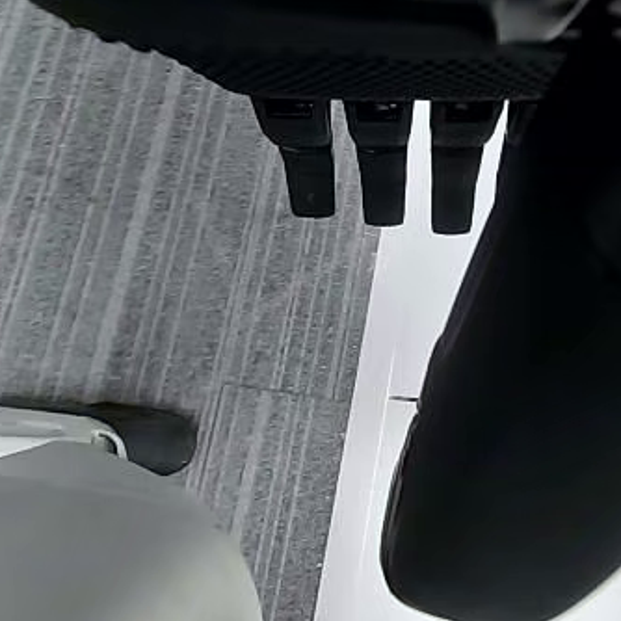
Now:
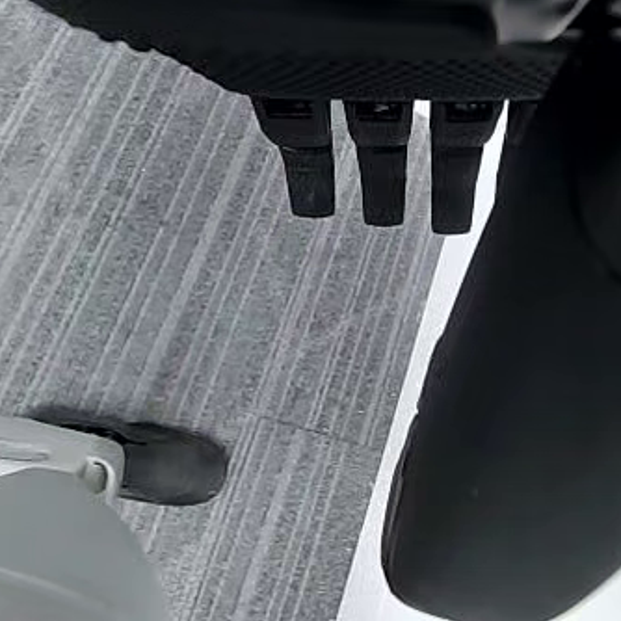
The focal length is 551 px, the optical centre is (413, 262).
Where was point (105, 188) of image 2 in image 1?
[23, 169]
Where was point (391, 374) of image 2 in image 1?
[350, 327]
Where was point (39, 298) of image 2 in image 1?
out of view
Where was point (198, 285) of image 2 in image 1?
[139, 259]
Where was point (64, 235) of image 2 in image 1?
out of view
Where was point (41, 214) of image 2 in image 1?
out of view
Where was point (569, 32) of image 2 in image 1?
on the gripper
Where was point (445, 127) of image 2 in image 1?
on the gripper
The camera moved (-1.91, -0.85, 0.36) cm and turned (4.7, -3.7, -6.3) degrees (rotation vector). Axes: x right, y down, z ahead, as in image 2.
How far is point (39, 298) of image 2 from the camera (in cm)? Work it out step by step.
Match in image 1: out of view, so can't triangulate
Estimated depth ~ 52.5 cm
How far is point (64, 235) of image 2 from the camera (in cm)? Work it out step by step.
Match in image 1: out of view, so can't triangulate
Estimated depth ~ 54.0 cm
